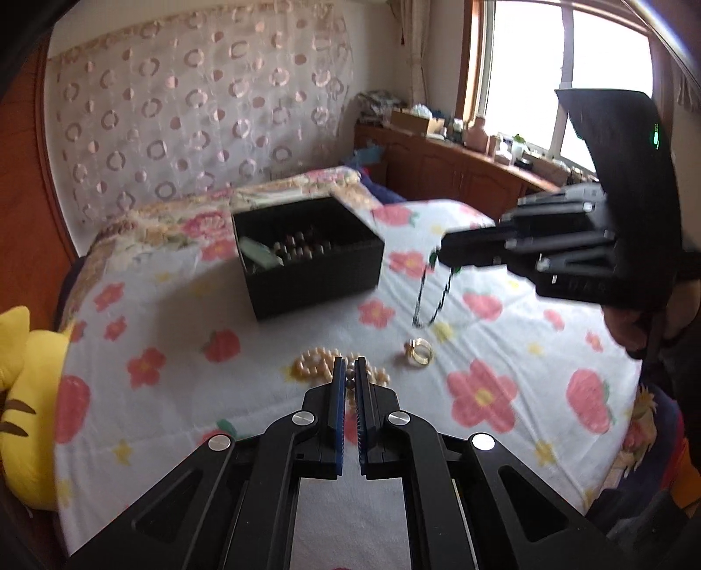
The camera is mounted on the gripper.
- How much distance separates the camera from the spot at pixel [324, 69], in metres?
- 1.494 metres
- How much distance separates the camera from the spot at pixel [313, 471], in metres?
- 0.066 metres
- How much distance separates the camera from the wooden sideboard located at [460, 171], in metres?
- 1.353 metres
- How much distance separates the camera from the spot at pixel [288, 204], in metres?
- 0.303 metres
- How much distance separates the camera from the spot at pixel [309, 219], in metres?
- 0.321 metres
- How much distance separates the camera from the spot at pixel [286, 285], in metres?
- 0.223 metres
